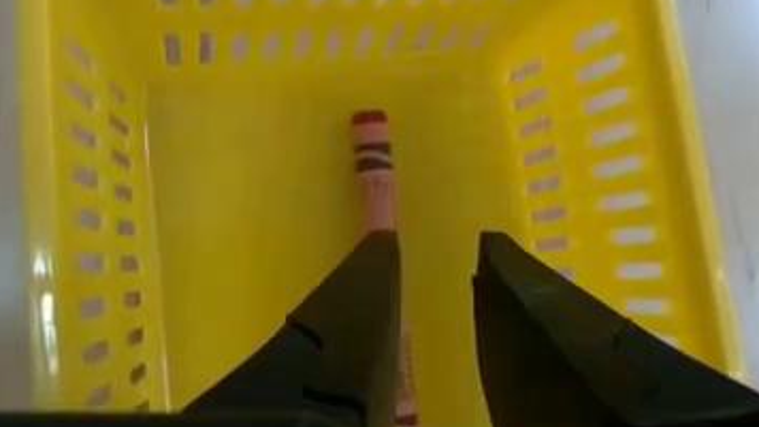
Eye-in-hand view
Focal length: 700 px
Query: Is the yellow bin near (90, 201) located on the left relative to the gripper in this image?
1: No 2: Yes
Result: 2: Yes
Query: How far ahead of the fingertips, in the direction they point, is the yellow bin near (90, 201)?
Result: 5mm
Query: How far should the fingers shift up or down, in the wrist frame, to be in line with the yellow bin near (90, 201)?
Result: 10mm up
